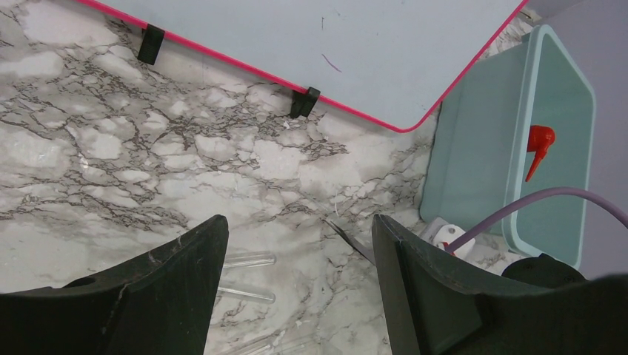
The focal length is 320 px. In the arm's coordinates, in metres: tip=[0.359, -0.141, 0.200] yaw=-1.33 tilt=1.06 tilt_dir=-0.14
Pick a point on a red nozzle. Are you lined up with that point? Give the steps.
Red nozzle: pixel (541, 138)
Going straight down, the gripper lands at: (197, 212)
Offset right in the picture ≈ 0.366 m
Offset up in the picture ≈ 0.088 m
Picture right, in the arm's axes = (cos(yaw), sin(yaw)) = (cos(-1.33), sin(-1.33)) = (0.238, -0.971)
Picture up, in the arm's axes = (-sin(yaw), cos(yaw)) = (0.971, 0.238)
Move = offset right * picture right + offset up * picture up = 0.366 * (0.238, -0.971) + 0.088 * (0.971, 0.238) = (0.173, -0.334) m
Target = tip + move = (0.359, -0.141) + (0.173, -0.334) = (0.532, -0.475) m
Length of the move = sqrt(0.173^2 + (-0.334)^2) = 0.376 m
Lined up (within 0.02 m)? 0.376 >= 0.02, so no
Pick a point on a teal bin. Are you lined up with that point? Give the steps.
Teal bin: pixel (524, 88)
Going straight down, the gripper lands at: (197, 212)
Offset right in the picture ≈ 0.333 m
Offset up in the picture ≈ 0.146 m
Picture right, in the arm's axes = (cos(yaw), sin(yaw)) = (cos(-1.33), sin(-1.33)) = (0.238, -0.971)
Picture up, in the arm's axes = (-sin(yaw), cos(yaw)) = (0.971, 0.238)
Move = offset right * picture right + offset up * picture up = 0.333 * (0.238, -0.971) + 0.146 * (0.971, 0.238) = (0.221, -0.289) m
Target = tip + move = (0.359, -0.141) + (0.221, -0.289) = (0.580, -0.430) m
Length of the move = sqrt(0.221^2 + (-0.289)^2) = 0.364 m
Lined up (within 0.02 m)? 0.364 >= 0.02, so no
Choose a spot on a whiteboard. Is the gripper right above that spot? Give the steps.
Whiteboard: pixel (382, 52)
Going straight down, the gripper lands at: (197, 212)
Offset right in the picture ≈ 0.154 m
Offset up in the picture ≈ 0.162 m
Picture right, in the arm's axes = (cos(yaw), sin(yaw)) = (cos(-1.33), sin(-1.33)) = (0.238, -0.971)
Picture up, in the arm's axes = (-sin(yaw), cos(yaw)) = (0.971, 0.238)
Move = offset right * picture right + offset up * picture up = 0.154 * (0.238, -0.971) + 0.162 * (0.971, 0.238) = (0.194, -0.111) m
Target = tip + move = (0.359, -0.141) + (0.194, -0.111) = (0.553, -0.252) m
Length of the move = sqrt(0.194^2 + (-0.111)^2) = 0.224 m
Lined up (within 0.02 m)? 0.224 >= 0.02, so no
